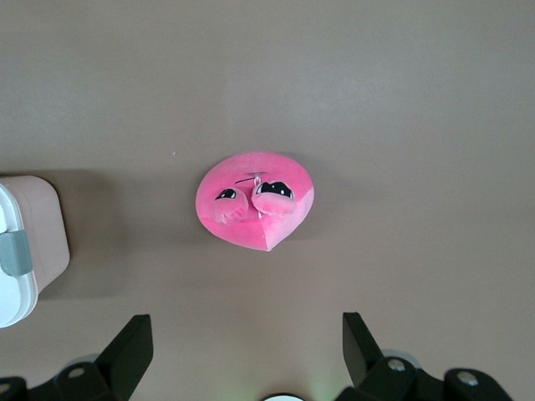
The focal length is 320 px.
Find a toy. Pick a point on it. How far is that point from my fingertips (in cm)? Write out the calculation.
Where the fingertips would meet: pixel (248, 319), depth ≈ 16.4 cm
Toy: pixel (255, 196), depth ≈ 41.8 cm
Forward = object depth - fingertip depth = 41.8 - 16.4 = 25.4 cm
Right of the fingertips ≈ -0.7 cm
Down from the fingertips ≈ -6.6 cm
Total distance = √(forward² + right² + down²) = √(25.4² + (-0.7)² + (-6.6)²) = 26.3 cm
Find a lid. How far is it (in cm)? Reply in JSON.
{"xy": [17, 277], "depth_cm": 47.0}
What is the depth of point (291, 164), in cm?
50.6
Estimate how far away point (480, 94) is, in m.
0.548
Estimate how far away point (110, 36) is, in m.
0.533
